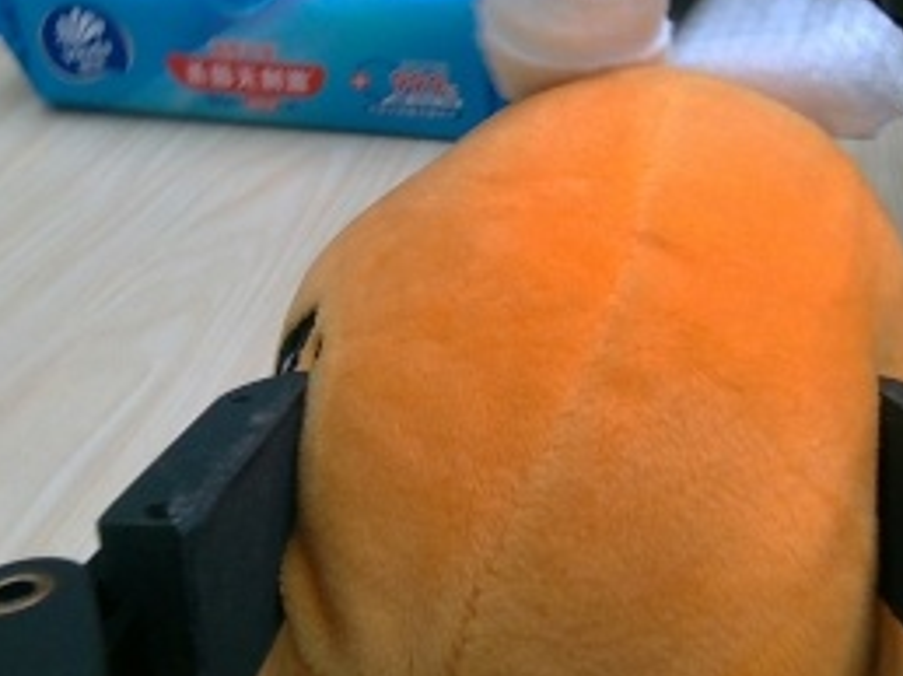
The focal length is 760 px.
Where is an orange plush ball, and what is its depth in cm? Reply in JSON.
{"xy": [610, 436], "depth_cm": 7.3}
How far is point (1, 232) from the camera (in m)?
0.26
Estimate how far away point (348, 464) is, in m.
0.08
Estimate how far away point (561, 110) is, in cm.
9.5
